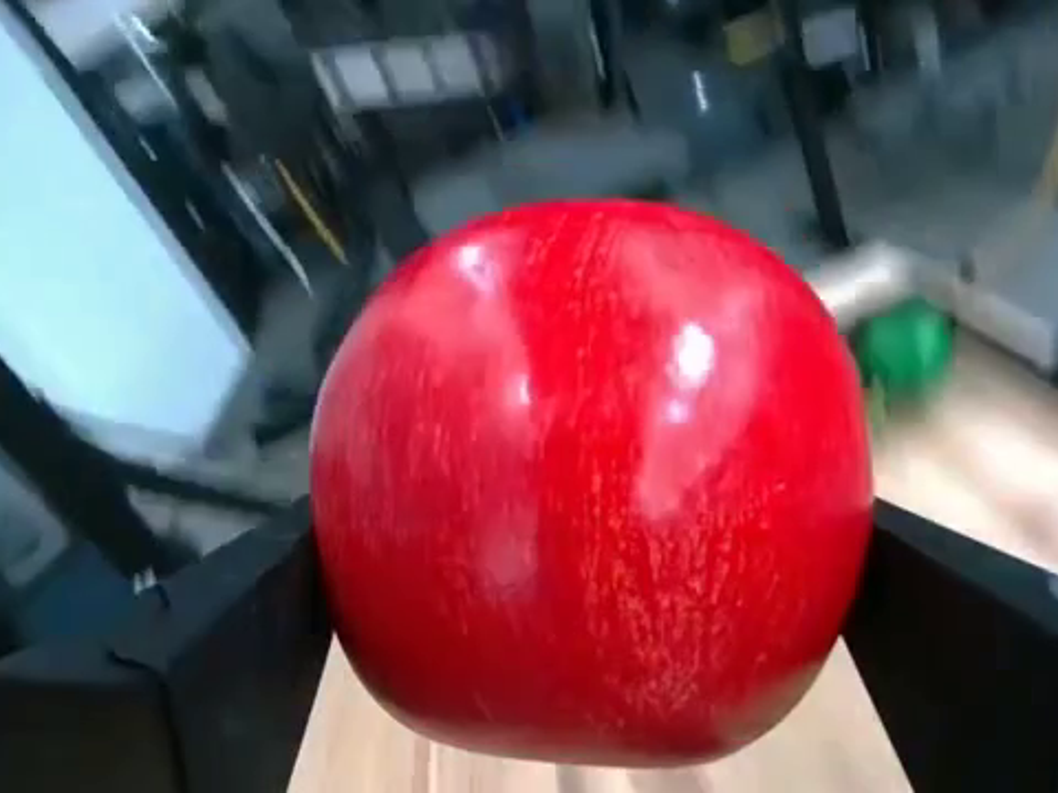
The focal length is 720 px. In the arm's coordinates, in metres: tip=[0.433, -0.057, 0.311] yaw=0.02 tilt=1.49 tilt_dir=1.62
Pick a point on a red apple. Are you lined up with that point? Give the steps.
Red apple: at (591, 485)
Spot straight below the gripper: (586, 517)
Offset right in the picture ≈ 0.007 m
Offset up in the picture ≈ -0.028 m, after correcting for the viewing angle (in raw pixels, the point is above the landing spot)
Picture right, in the arm's axes = (cos(yaw), sin(yaw)) = (cos(0.02), sin(0.02)) = (1.000, 0.020)
Picture up, in the arm's axes = (-sin(yaw), cos(yaw)) = (-0.020, 1.000)
Move = offset right × picture right + offset up × picture up = 0.007 × (1.000, 0.020) + (-0.028) × (-0.020, 1.000) = (0.008, -0.028) m
New position = tip + move = (0.433, -0.057) + (0.008, -0.028) = (0.441, -0.085) m
Length of the move = √(0.008² + (-0.028)²) = 0.029 m
Lined up (within 0.02 m)? 0.029 ≥ 0.02, so no
